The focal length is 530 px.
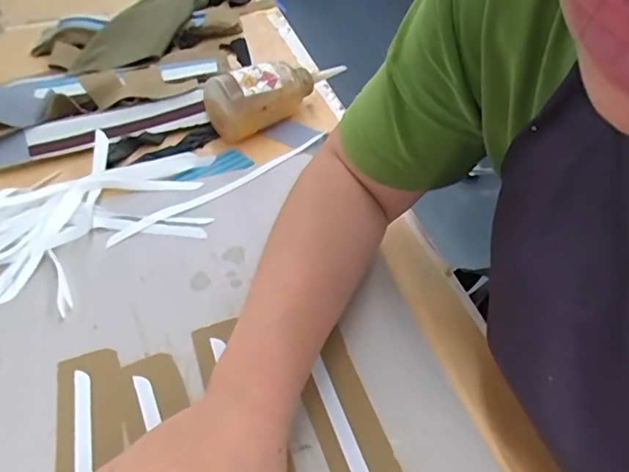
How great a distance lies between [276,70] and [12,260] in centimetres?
30.1

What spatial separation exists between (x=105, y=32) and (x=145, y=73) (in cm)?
13.9

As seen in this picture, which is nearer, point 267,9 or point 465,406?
point 465,406

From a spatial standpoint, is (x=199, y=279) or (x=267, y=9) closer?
(x=199, y=279)

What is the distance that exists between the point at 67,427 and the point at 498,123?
319mm

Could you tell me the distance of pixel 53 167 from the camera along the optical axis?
53.7 cm

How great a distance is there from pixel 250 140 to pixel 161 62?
19.3 cm

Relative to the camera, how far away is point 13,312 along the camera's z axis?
404mm

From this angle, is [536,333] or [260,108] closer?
[536,333]

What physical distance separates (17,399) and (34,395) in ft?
0.034

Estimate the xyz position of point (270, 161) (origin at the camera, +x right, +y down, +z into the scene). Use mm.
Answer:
(-44, -73, 519)

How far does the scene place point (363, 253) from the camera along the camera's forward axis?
1.177 ft

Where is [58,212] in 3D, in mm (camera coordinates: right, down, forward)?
(-224, -21, 461)

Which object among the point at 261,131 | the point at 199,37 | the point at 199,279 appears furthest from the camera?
the point at 199,37

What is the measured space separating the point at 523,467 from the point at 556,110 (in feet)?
0.639

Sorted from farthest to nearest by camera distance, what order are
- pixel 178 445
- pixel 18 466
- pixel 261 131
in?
pixel 261 131 > pixel 18 466 > pixel 178 445

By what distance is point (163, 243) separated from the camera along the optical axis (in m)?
0.450

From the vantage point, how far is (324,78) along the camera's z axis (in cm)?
59.4

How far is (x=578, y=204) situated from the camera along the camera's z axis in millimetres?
231

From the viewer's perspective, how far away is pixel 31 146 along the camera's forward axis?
53.9cm

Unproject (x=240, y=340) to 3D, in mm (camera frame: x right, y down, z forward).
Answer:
(-42, 60, 303)

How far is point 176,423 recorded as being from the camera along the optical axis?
284 millimetres

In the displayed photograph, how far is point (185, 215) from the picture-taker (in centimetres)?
47.2
